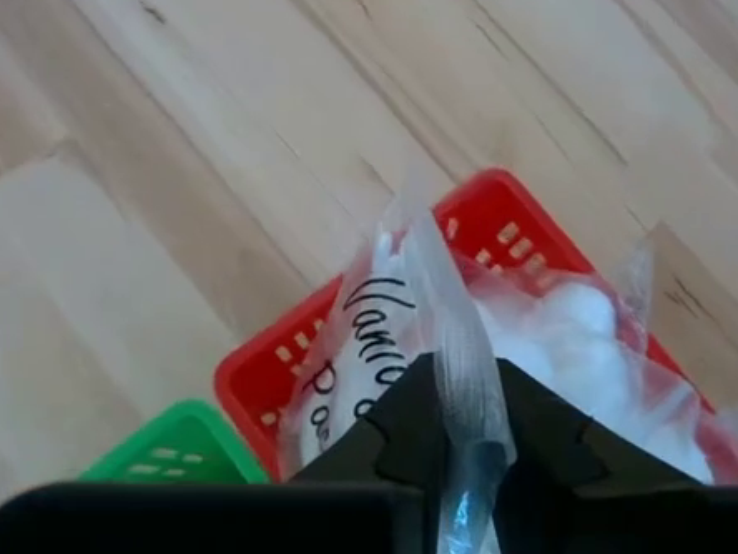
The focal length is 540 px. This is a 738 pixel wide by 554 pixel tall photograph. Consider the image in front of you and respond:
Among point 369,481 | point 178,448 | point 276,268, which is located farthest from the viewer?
point 276,268

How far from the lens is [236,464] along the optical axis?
0.486 ft

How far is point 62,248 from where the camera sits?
21.8 cm

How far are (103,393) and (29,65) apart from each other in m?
0.14

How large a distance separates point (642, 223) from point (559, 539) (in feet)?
0.69

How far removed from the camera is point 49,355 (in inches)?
8.18

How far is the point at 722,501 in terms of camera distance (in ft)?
0.11

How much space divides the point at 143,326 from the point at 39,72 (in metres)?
0.12

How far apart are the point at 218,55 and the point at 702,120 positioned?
0.753 feet

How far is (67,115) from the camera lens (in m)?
0.23

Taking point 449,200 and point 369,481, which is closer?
point 369,481

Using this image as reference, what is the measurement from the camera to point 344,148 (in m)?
0.23

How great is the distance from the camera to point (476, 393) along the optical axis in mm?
85

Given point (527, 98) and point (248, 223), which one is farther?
point (527, 98)

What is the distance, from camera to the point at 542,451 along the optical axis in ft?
0.22

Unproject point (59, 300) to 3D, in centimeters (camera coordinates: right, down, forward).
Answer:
(-11.7, 0.9, 21.3)

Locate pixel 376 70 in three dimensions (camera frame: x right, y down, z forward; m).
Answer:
(0.004, -0.094, 0.245)

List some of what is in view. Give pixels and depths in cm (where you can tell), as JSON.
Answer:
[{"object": "red tray", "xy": [492, 212], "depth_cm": 17.5}, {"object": "clear wrapper", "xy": [452, 358]}]
